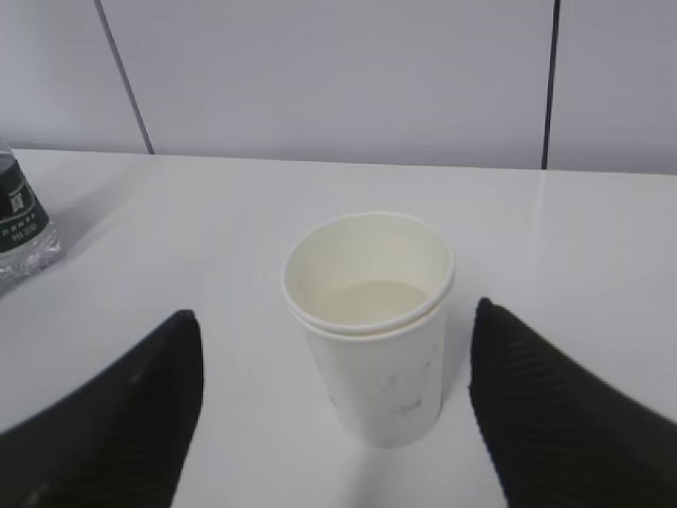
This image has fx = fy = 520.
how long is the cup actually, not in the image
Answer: Roughly 10.4 cm
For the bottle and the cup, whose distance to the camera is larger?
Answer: The bottle
